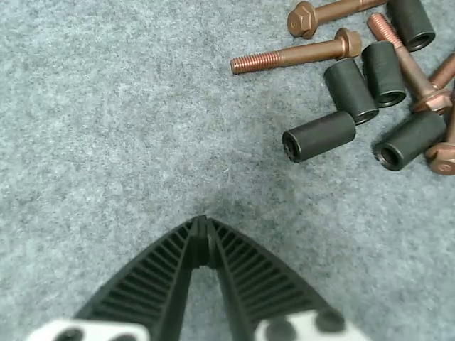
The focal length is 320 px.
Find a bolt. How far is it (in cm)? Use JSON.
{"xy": [295, 56], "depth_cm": 18.6}
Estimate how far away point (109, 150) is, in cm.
17.2
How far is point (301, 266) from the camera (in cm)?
15.8
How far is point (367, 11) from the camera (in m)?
0.21
